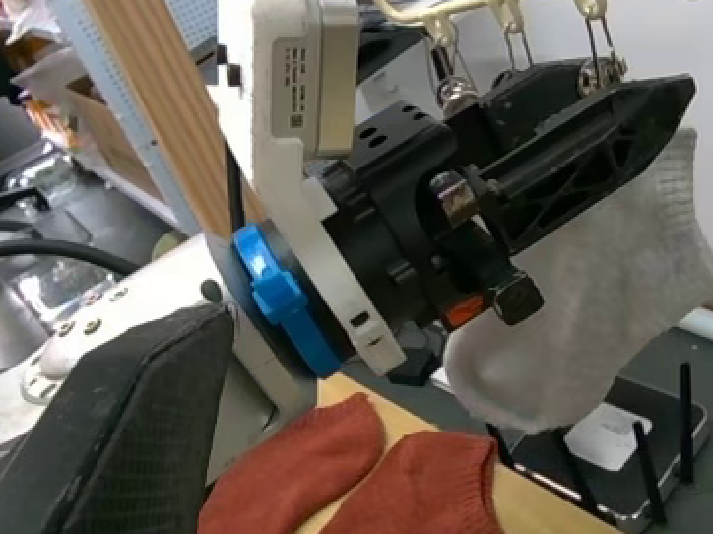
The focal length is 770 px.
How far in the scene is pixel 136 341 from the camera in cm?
8.8

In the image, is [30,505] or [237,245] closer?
[30,505]

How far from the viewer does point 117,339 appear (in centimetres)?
8.9

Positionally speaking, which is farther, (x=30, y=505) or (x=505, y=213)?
(x=505, y=213)

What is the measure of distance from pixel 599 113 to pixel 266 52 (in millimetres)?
104

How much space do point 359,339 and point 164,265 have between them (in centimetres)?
6.1

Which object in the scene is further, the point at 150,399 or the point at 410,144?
the point at 410,144

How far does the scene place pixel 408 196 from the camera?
0.21 m

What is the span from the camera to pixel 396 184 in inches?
8.27

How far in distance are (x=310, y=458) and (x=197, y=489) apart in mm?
396

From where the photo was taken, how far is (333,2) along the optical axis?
177 millimetres

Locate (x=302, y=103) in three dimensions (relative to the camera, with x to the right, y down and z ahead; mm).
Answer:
(-13, -40, 187)

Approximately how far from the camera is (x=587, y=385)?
32.9 centimetres

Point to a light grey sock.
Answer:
(593, 290)

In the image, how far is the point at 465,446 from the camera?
434 millimetres

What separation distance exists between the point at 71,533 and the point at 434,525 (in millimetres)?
363

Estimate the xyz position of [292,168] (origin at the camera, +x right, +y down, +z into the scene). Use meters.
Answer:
(-0.016, -0.025, 0.195)

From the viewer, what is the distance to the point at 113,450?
72mm
